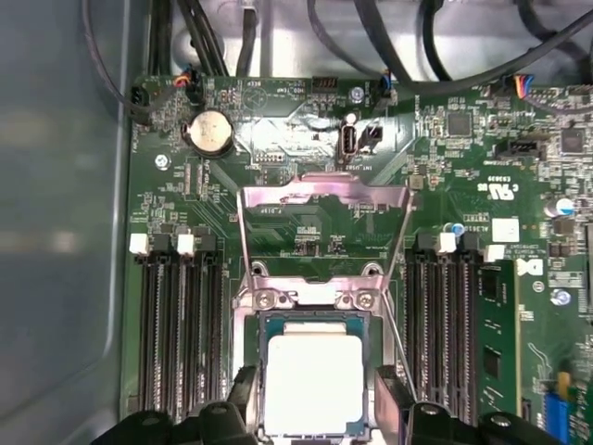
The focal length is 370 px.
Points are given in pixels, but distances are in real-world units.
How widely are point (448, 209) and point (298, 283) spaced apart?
0.083 meters

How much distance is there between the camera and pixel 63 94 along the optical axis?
13.0cm

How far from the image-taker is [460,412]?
0.171 metres

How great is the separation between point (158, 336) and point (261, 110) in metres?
0.119

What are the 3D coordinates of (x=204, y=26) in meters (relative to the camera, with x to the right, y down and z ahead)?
(-0.048, -0.106, 0.192)

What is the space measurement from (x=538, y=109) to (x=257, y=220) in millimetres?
154

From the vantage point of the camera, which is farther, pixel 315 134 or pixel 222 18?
pixel 222 18

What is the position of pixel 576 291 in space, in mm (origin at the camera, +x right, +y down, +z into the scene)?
(139, 32, 180)

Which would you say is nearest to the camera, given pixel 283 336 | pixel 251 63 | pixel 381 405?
pixel 381 405

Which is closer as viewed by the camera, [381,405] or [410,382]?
[381,405]

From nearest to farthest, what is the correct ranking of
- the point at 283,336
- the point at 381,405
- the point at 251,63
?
1. the point at 381,405
2. the point at 283,336
3. the point at 251,63

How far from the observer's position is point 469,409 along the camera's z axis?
17.2 cm

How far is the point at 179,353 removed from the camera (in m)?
0.172

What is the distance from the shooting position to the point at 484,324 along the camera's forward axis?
0.545ft

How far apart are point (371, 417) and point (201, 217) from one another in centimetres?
12.3

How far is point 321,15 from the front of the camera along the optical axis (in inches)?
7.88

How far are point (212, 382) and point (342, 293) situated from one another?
74mm

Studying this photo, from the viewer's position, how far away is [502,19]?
0.203 metres

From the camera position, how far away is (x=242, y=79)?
7.21 inches

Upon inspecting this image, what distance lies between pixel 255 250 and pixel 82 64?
0.105 metres

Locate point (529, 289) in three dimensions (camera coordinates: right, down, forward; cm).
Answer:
(11.5, 3.1, 17.9)

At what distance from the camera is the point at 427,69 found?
0.199 m

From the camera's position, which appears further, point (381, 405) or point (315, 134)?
point (315, 134)
